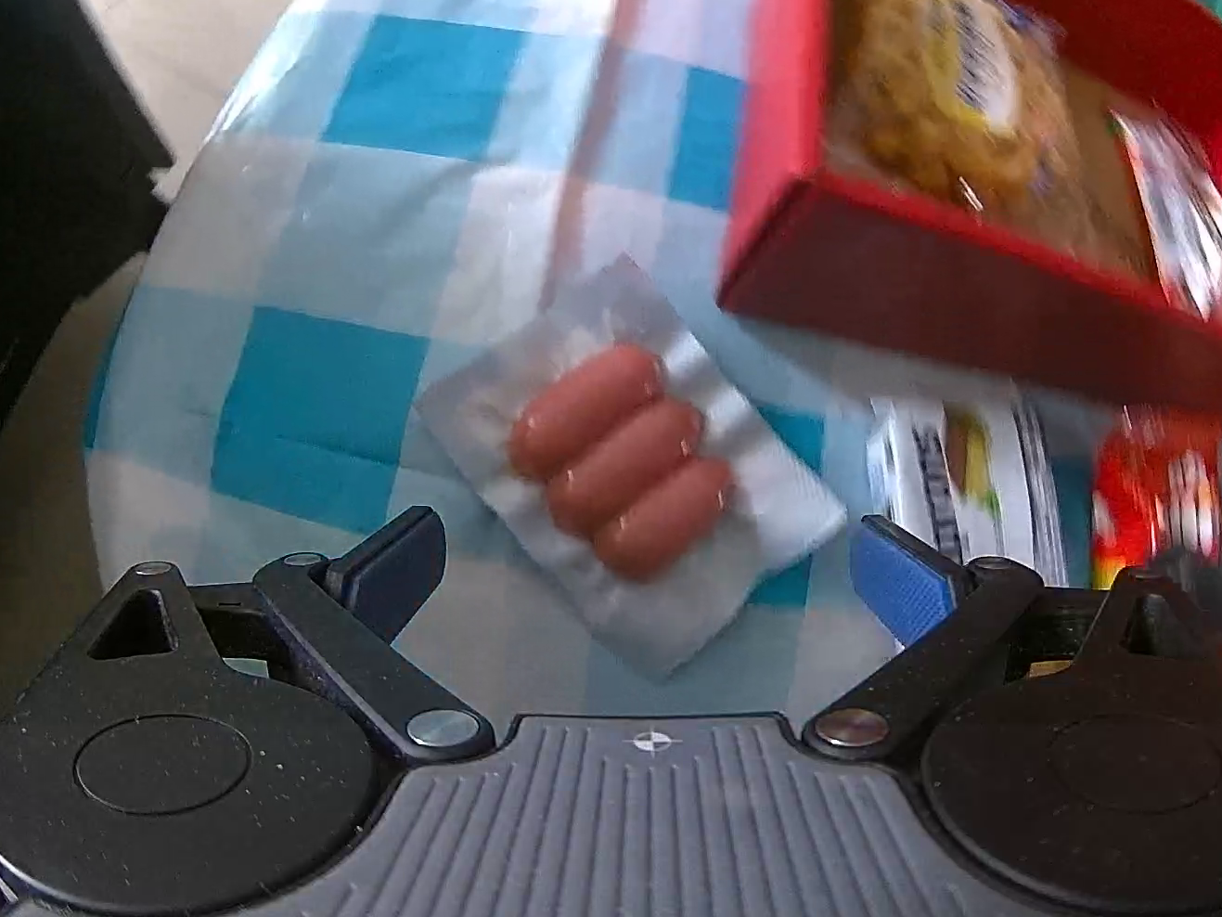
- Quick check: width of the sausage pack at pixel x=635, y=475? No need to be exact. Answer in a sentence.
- The sausage pack at pixel x=635, y=475 is approximately 4 in in width.
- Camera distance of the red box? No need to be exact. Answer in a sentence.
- The red box is at a depth of 6 in.
